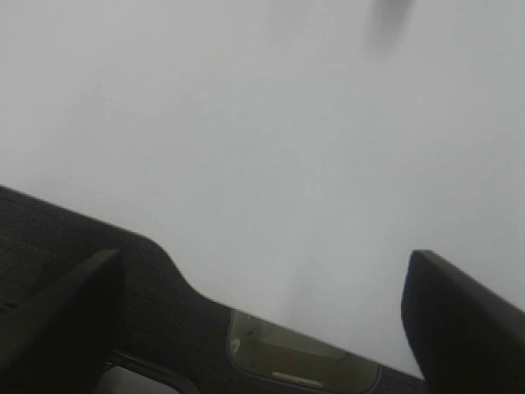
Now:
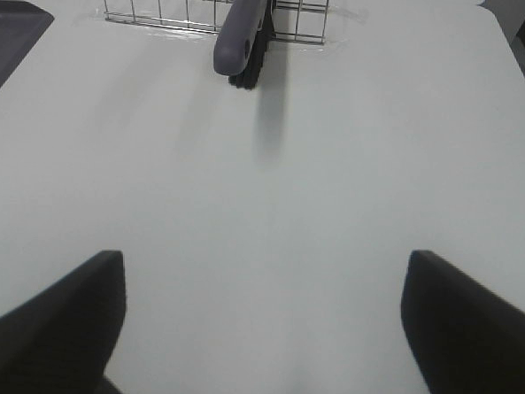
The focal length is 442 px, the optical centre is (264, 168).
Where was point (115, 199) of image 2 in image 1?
[196, 61]
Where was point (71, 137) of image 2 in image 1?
out of view
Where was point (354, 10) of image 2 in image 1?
out of view
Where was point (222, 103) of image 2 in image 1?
out of view
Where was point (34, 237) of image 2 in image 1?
[107, 88]
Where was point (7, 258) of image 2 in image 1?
[78, 105]
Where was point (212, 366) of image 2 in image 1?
[271, 270]
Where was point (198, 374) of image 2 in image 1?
[256, 275]
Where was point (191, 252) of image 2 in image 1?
[270, 144]
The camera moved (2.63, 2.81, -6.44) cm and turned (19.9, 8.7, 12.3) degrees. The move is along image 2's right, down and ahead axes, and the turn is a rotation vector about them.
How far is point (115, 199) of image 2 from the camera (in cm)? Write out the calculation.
Same point in image 1: (196, 61)
Lens distortion: small
Corrected for the turn = (196, 61) rotated by (-19.9, -8.7, -12.3) degrees = (121, 239)
Shift in y = 239 - 199 = 40 px
Pixels from centre = 239 - 168 = 71 px
Depth = (focal length × move down - pixels from centre × move ahead) / shift = (442 × 2.81 - 71 × (-6.44)) / 40 = (1242.02 - (-457.24)) / 40 = 1699.26 / 40 = 42.5 cm
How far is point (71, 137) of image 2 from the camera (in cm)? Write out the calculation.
Same point in image 1: out of view, so can't triangulate
Estimated depth ≈ 46.2 cm
